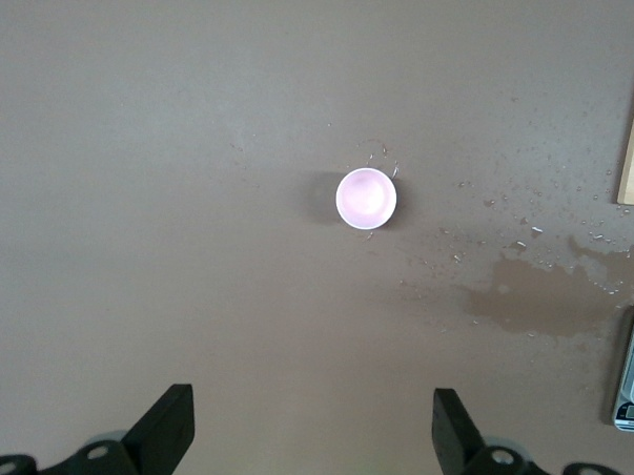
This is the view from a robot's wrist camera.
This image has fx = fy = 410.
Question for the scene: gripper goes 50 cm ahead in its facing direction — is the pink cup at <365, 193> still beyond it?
no
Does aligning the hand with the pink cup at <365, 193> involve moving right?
yes
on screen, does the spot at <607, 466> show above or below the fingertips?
below
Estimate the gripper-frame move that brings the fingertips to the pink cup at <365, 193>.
right by 4.4 cm / up by 11.2 cm / forward by 38.8 cm
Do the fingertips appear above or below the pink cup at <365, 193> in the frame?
below
